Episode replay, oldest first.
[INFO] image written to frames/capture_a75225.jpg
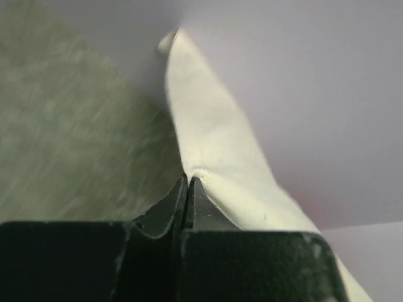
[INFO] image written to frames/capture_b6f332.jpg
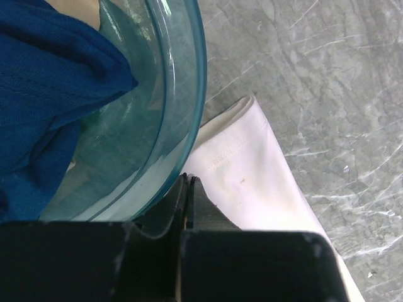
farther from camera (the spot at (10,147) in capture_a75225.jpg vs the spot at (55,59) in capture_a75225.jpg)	The spot at (55,59) in capture_a75225.jpg
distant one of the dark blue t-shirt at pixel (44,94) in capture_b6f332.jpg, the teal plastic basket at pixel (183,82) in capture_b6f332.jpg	The teal plastic basket
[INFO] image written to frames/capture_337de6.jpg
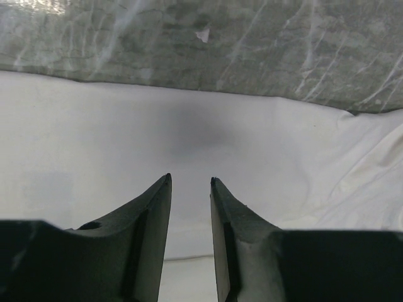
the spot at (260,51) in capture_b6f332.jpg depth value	0.18 metres
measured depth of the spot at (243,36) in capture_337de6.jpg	0.17 metres
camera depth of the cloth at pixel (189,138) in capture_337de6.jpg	0.19 metres
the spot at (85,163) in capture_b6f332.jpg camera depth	0.18 metres
